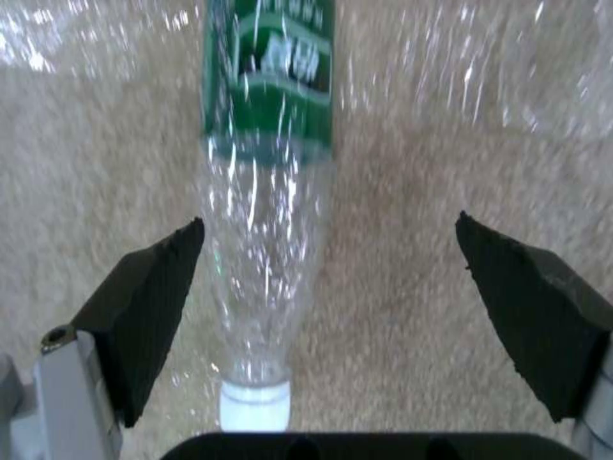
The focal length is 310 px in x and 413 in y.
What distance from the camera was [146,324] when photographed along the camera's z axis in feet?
0.286

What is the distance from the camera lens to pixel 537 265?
0.084 meters

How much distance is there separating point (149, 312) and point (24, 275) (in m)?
0.238

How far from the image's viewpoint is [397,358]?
6.03 inches

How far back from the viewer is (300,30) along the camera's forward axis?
137 millimetres

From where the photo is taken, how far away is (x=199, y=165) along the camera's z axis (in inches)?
7.80

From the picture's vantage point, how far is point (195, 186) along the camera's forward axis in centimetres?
19.9

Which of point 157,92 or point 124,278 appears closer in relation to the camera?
point 124,278

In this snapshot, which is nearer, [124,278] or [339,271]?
[124,278]

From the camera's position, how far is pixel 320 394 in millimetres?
167

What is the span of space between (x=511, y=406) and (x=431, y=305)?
46 millimetres

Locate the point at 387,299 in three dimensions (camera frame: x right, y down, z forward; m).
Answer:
(0.041, 0.027, 0.155)

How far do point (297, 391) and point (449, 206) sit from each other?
0.107 m

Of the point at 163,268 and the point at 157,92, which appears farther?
the point at 157,92

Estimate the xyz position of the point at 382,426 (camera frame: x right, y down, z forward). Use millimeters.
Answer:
(39, 75, 156)

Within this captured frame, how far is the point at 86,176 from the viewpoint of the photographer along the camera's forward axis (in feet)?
0.755

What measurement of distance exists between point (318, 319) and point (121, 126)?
0.565 ft

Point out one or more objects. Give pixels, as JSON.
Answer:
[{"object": "bottle", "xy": [265, 255]}]
